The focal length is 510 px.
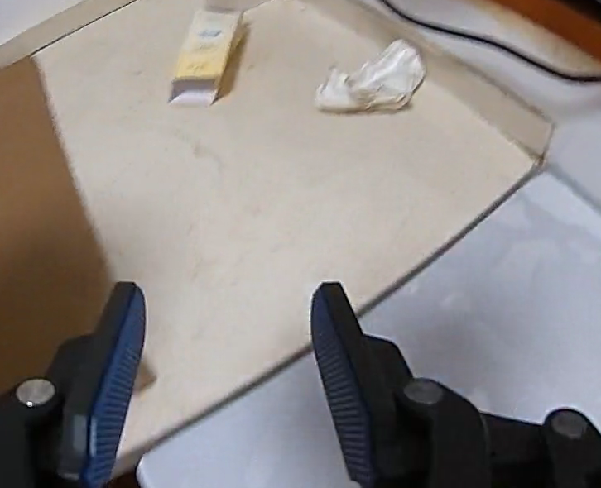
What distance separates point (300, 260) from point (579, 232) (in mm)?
223

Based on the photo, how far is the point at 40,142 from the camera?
472 mm

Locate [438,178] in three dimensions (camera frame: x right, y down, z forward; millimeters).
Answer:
(113, -51, 402)

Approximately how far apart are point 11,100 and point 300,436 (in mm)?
501

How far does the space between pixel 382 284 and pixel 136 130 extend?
28.4 centimetres

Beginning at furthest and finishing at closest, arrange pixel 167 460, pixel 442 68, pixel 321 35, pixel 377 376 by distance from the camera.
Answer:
pixel 321 35, pixel 442 68, pixel 167 460, pixel 377 376

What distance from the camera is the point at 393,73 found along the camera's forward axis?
43.5 cm

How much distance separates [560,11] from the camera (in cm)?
29.1

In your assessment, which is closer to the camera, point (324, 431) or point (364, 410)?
point (364, 410)

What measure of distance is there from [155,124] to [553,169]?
374mm

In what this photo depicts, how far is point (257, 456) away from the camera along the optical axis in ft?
0.98

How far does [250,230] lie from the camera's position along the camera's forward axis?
0.39 metres

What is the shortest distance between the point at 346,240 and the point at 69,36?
493mm

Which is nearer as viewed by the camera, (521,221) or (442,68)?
(521,221)

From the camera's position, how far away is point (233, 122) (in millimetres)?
464

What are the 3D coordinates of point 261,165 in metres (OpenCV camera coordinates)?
(-0.033, -0.067, 0.430)

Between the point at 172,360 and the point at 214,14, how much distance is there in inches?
14.50

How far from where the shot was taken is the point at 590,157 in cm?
34.9

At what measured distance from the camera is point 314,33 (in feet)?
1.74

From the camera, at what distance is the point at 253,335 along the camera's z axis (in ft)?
1.13

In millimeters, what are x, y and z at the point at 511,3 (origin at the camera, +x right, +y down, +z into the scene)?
(163, -169, 324)

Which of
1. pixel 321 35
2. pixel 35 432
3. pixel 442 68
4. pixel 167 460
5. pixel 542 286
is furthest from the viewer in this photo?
pixel 321 35

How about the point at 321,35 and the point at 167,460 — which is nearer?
the point at 167,460
